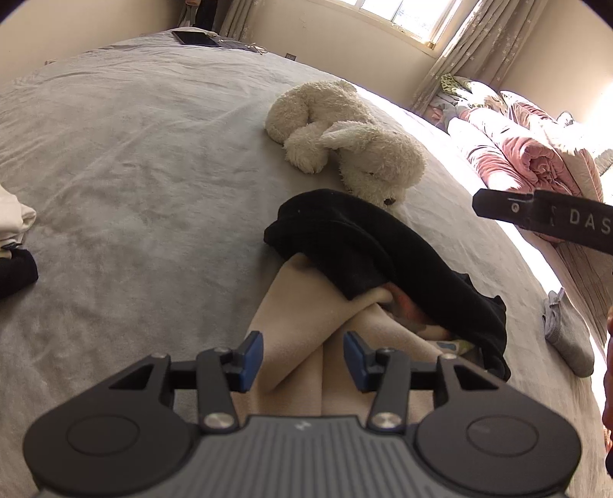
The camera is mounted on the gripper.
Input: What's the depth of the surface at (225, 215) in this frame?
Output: That's 27.6 centimeters.
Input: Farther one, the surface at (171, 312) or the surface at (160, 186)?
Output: I'd go with the surface at (160, 186).
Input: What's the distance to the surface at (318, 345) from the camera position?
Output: Roughly 19.3 centimeters from the viewpoint.
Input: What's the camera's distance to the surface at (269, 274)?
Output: Estimated at 25.2 centimeters.
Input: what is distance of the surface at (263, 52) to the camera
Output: Depth: 100.8 centimeters.
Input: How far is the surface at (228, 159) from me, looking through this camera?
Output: The surface at (228, 159) sits about 34.3 centimeters away.
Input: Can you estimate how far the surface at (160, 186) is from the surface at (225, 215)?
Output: My estimate is 8.0 centimeters.
